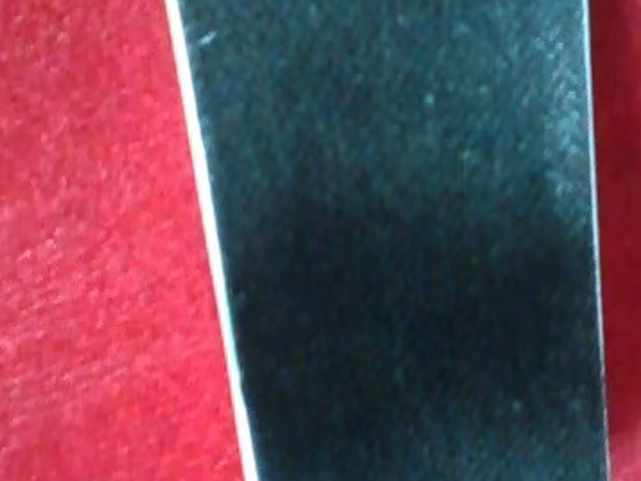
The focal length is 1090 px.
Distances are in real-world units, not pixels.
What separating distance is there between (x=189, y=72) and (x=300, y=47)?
15 millimetres

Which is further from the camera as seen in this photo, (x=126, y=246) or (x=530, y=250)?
(x=126, y=246)

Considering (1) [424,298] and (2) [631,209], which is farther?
(2) [631,209]

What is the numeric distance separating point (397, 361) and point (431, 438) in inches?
0.57

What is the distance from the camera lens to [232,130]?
0.149 meters

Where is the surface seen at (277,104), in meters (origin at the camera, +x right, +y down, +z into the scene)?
(-0.006, -0.018, 0.149)

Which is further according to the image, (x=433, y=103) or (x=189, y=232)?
(x=189, y=232)

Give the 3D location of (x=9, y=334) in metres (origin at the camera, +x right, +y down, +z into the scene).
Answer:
(-0.055, 0.017, 0.197)

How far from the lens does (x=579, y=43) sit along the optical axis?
0.145 meters

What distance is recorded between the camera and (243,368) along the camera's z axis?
16.1 cm

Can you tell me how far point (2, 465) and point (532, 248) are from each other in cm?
11.1

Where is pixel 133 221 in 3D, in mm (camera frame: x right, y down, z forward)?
(-32, -3, 189)

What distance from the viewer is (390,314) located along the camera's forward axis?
0.512 ft

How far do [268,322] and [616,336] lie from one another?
0.224 ft

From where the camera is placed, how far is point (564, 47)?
14.5 centimetres

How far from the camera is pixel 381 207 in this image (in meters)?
0.151

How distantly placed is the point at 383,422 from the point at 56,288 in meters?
0.066

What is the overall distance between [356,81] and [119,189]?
5.7 cm

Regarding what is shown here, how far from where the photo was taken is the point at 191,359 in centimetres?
19.8

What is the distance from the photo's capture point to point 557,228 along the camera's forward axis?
5.95 inches

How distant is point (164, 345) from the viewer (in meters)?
0.197
